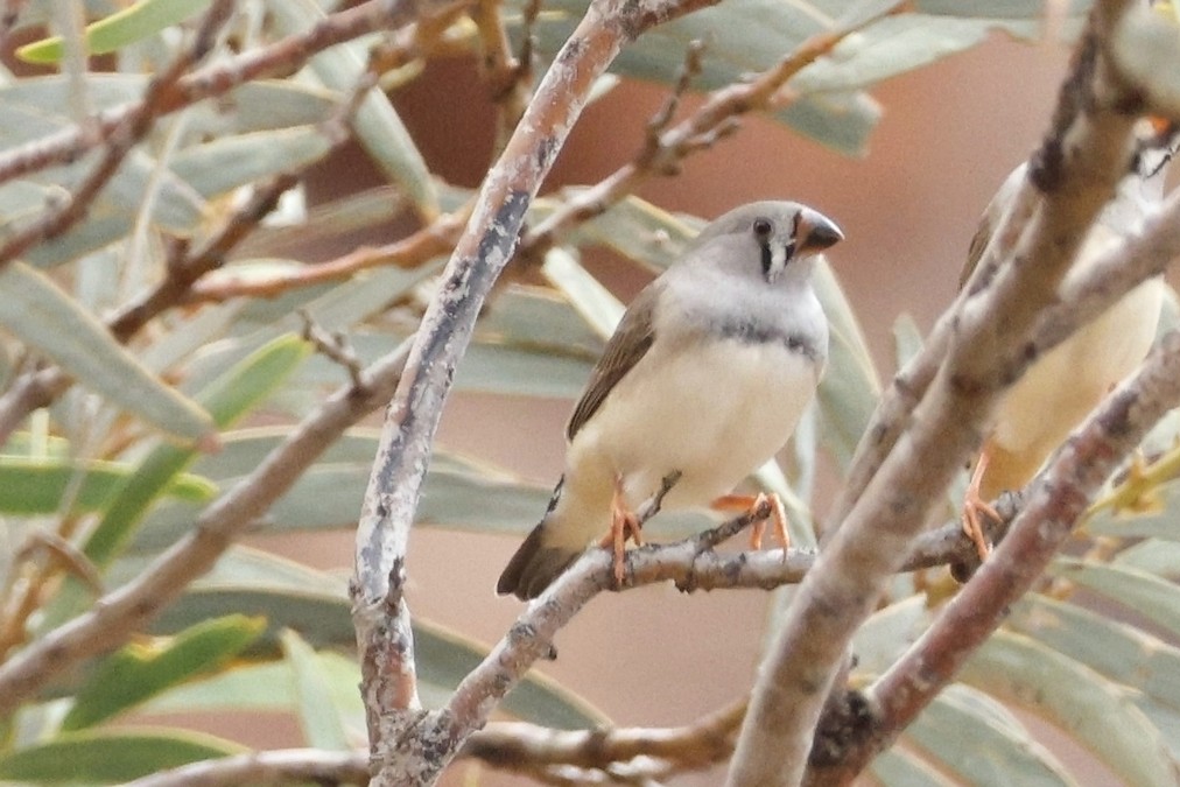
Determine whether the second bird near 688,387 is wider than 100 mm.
No

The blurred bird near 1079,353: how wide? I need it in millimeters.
About 39 mm

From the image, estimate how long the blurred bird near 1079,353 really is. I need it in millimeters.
About 97 mm

